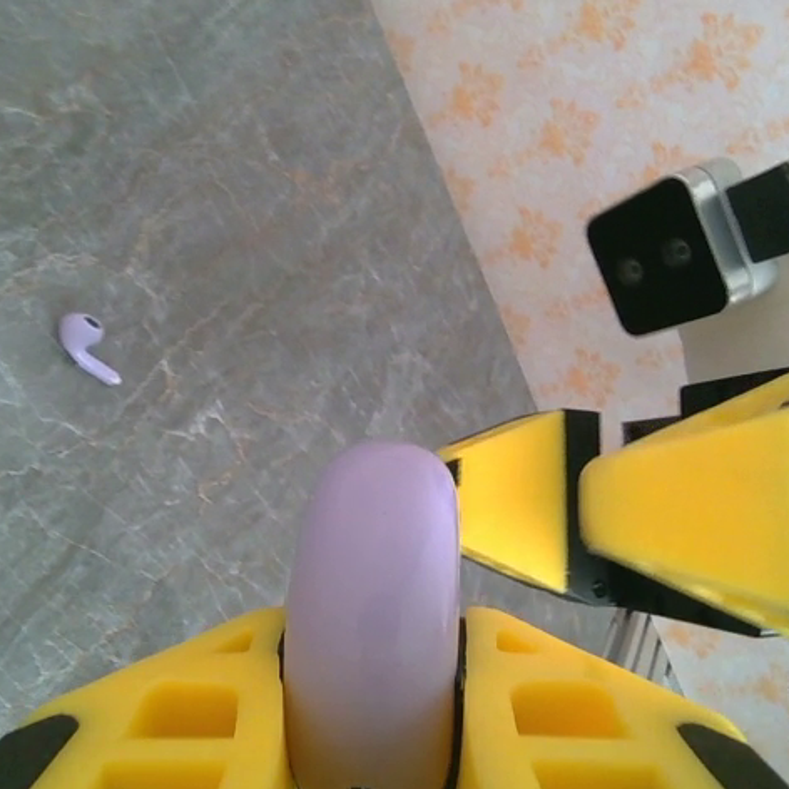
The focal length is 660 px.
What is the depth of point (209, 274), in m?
0.329
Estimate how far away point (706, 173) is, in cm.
17.5
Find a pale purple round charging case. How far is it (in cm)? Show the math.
Position in the image: (376, 554)
Opposite edges: (285, 621), (462, 621)
Size in pixels = 462 - 285 = 177 px
Physical size ≈ 2.0 cm
Distance = focal length · physical size / size in pixels = 660 · 2.0 / 177 = 7.5 cm
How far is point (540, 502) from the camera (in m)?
0.202
